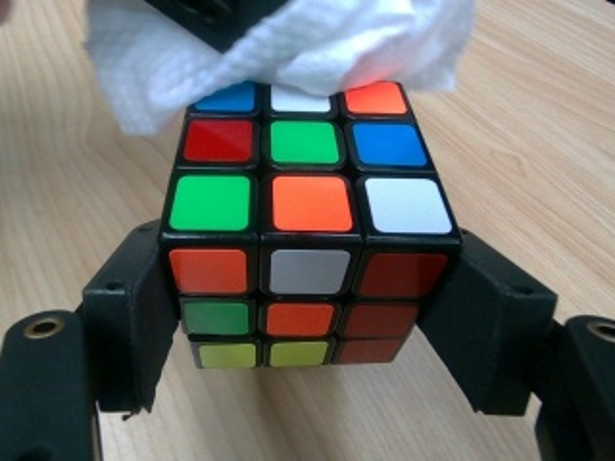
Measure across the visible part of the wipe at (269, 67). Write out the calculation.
Physical size ≈ 9.5 cm
Edge pixels: (95, 67), (454, 67)
Size in pixels = 454 - 95 = 359 px
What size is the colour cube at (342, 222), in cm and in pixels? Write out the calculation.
Physical size ≈ 4.9 cm
Edge pixels: (161, 227), (453, 220)
Size in pixels = √((453 - 161)² + (227 - 220)²) = 292 px
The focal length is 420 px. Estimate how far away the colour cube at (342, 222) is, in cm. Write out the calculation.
Depth = focal length · physical size / size in pixels = 420 · 4.9 / 292 = 7.0 cm
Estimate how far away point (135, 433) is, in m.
0.139
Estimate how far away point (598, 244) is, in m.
0.181
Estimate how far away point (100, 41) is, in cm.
10.6
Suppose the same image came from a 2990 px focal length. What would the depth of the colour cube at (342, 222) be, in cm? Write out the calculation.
Depth = focal length · physical size / size in pixels = 2990 · 4.9 / 292 = 50.2 cm
